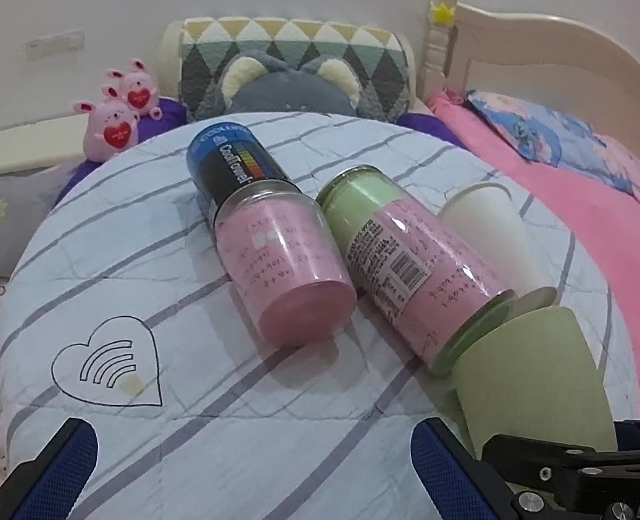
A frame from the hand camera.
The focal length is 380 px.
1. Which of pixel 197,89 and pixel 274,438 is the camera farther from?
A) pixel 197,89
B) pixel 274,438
A
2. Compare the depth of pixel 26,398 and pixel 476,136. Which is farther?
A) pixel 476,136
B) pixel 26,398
A
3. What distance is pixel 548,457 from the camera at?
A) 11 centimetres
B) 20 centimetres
A
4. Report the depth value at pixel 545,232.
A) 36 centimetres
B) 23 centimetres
A
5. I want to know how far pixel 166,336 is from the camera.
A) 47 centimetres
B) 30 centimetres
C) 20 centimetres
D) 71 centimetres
C
